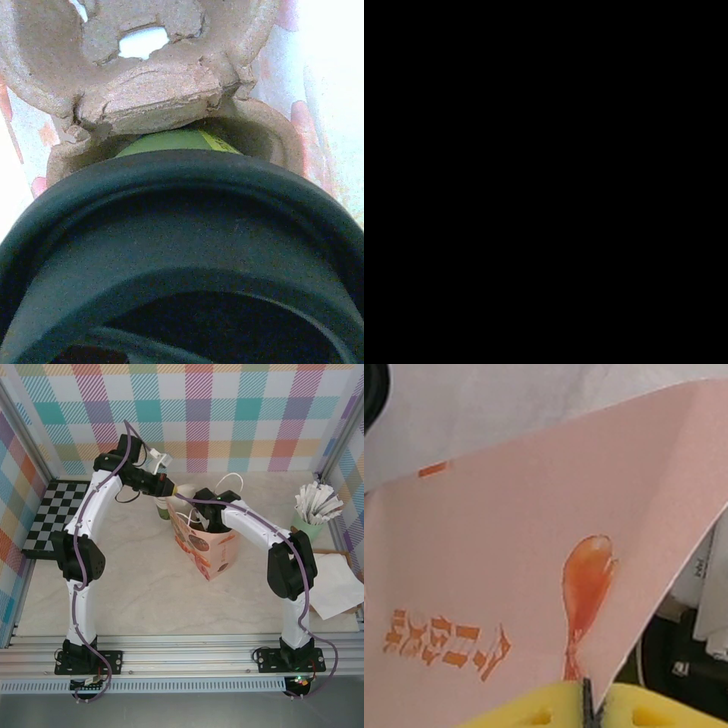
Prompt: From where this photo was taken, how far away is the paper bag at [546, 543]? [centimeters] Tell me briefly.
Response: In this image, the depth of the paper bag at [546, 543] is roughly 14.7 cm.

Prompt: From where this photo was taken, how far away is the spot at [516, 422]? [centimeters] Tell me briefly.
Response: In this image, the depth of the spot at [516, 422] is roughly 37.9 cm.

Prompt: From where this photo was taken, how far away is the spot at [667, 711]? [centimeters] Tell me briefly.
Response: In this image, the depth of the spot at [667, 711] is roughly 8.2 cm.

